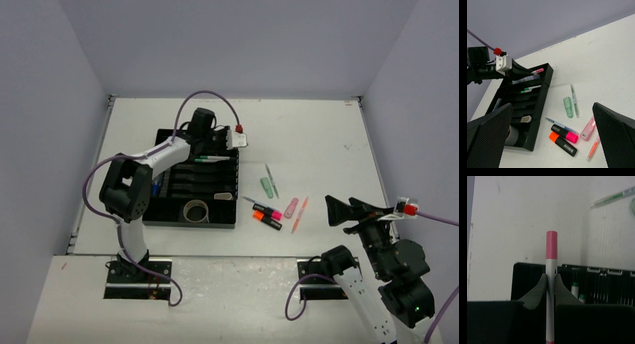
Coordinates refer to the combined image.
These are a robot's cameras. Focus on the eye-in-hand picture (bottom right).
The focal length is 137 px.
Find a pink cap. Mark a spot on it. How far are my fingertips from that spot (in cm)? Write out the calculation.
Where the fingertips would meet: at (551, 283), depth ~ 14.8 cm
Pink cap: at (551, 247), depth ~ 14.1 cm
Forward = object depth - fingertip depth = 14.1 - 14.8 = -0.7 cm
Right of the fingertips ~ 0.1 cm
Down from the fingertips ~ -3.8 cm
Straight-line distance = sqrt(forward**2 + right**2 + down**2) = sqrt((-0.7)**2 + 0.1**2 + (-3.8)**2) = 3.9 cm
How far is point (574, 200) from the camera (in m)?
0.255
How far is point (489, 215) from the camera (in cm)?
35.1
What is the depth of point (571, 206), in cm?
25.8
